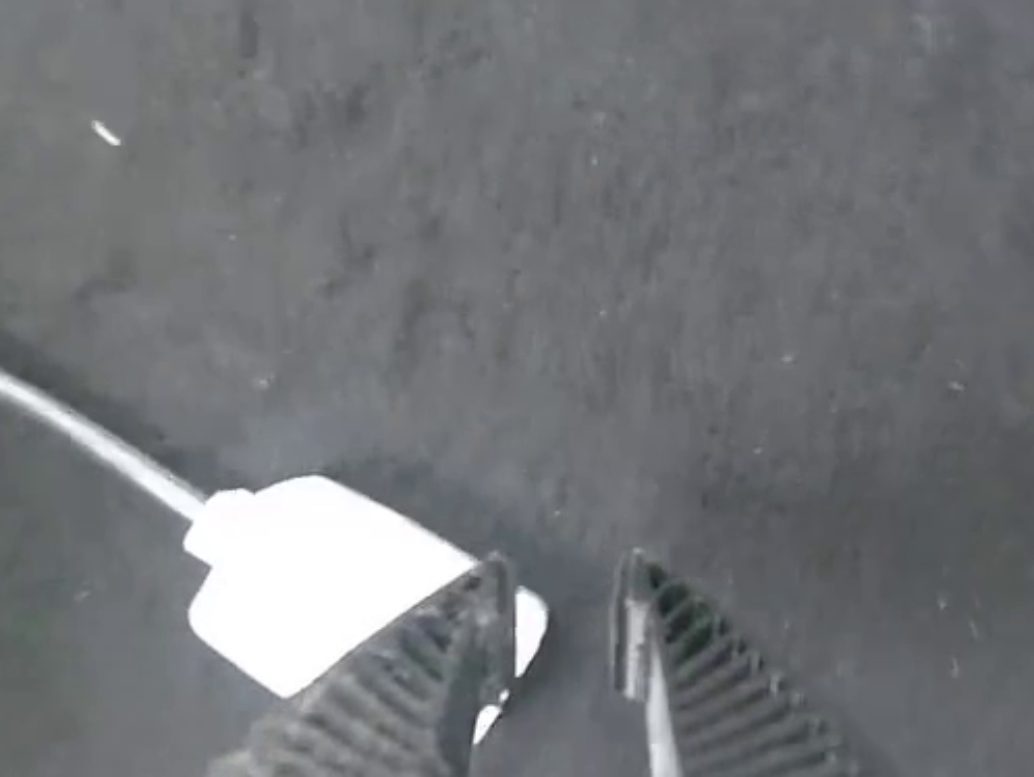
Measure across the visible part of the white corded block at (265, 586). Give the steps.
Physical size ≈ 3.4 cm
Opposite edges: (199, 634), (379, 504)
Size in the image = √((379 − 199)² + (634 − 504)²) = 222 px
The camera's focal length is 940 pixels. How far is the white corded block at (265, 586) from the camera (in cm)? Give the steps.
Depth = focal length × physical size ÷ size in the image = 940 × 3.4 ÷ 222 = 14.4 cm
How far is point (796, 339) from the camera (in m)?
0.155
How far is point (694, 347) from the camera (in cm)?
15.5
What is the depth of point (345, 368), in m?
0.157
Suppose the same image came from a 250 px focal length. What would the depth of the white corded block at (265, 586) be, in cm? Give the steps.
Depth = focal length × physical size ÷ size in the image = 250 × 3.4 ÷ 222 = 3.8 cm
